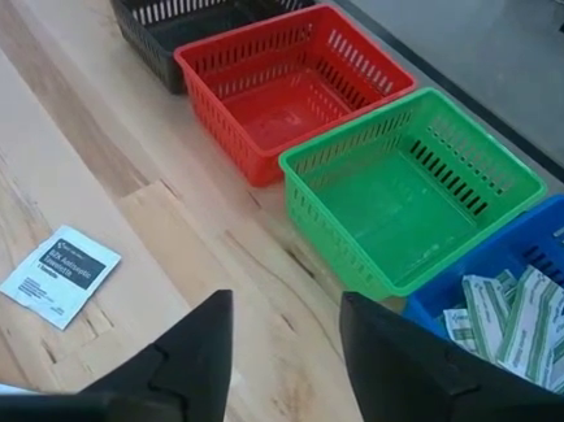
If this photo were flipped left-to-right, on which side would the black bin @ (161,24) appear, right or left?

right

To move the green bin @ (407,183) closer to the middle of the picture, which way would it have to go, left or right?

left

Suppose a fan blew on the blue bin @ (554,239) from the side that faces away from the centre of the picture. Which way would it get pushed, left or right?

left

Swinging the camera right or left: which one points it more away from the green bin @ (407,183)?

left

